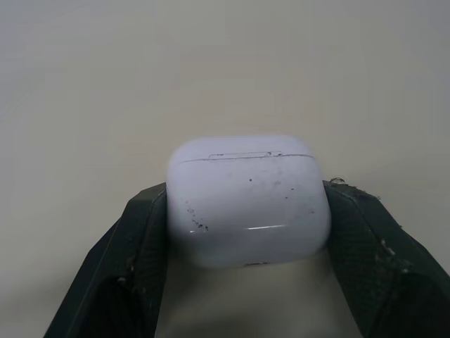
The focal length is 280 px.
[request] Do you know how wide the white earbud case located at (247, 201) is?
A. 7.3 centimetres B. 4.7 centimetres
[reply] B
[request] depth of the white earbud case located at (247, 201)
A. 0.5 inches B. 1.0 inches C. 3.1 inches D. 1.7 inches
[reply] C
